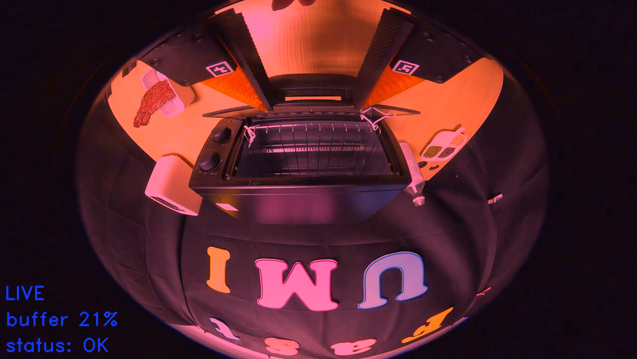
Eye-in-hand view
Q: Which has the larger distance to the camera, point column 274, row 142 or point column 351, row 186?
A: point column 274, row 142
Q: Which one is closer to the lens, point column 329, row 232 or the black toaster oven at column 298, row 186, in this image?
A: black toaster oven at column 298, row 186
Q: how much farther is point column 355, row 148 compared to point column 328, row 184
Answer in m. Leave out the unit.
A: 0.159
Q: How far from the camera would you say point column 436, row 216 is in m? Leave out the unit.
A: 0.586
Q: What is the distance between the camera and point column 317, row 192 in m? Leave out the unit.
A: 0.204
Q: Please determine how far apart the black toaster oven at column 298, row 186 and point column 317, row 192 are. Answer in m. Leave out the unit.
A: 0.029
